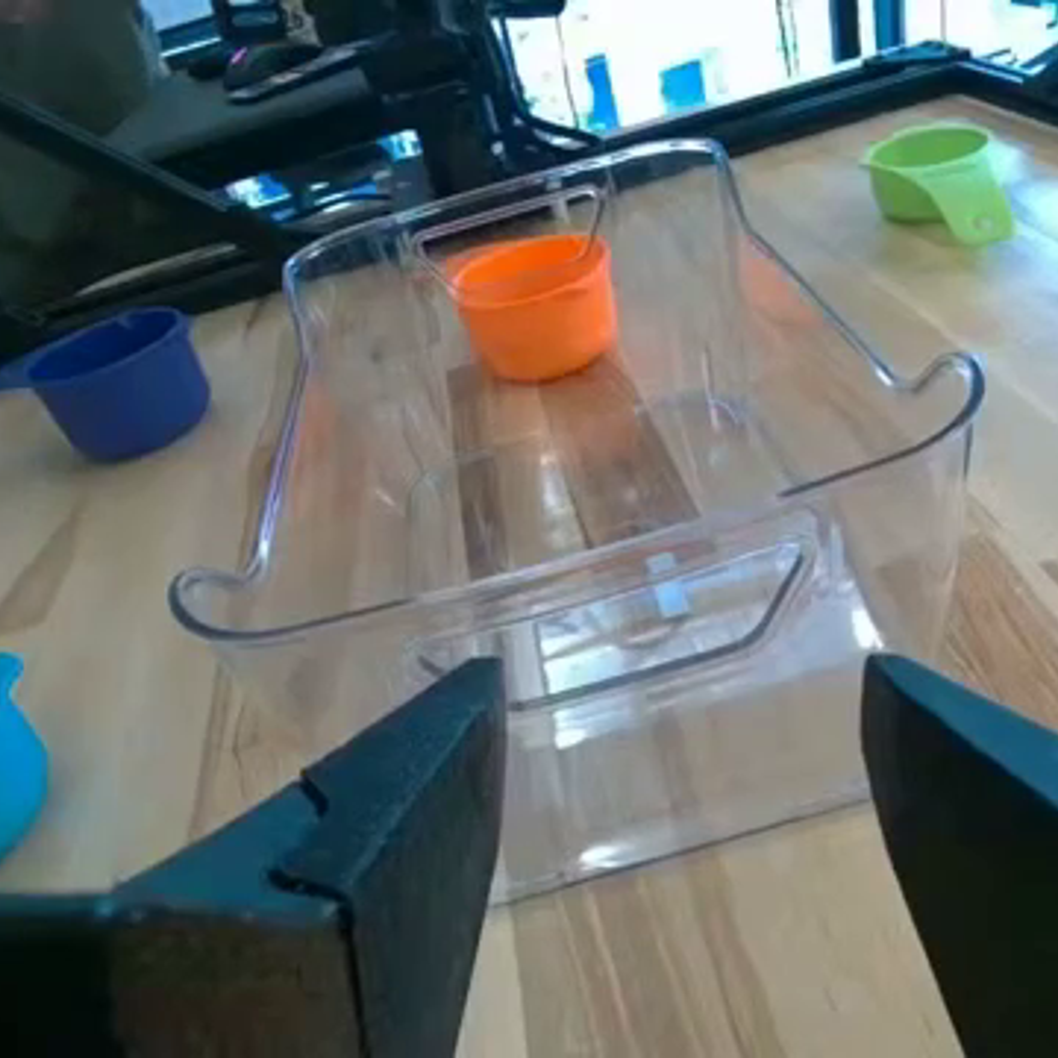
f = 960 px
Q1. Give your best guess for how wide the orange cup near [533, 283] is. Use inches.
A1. 2.9

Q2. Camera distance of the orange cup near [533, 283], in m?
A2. 0.478

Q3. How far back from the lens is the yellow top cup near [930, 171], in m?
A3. 0.487

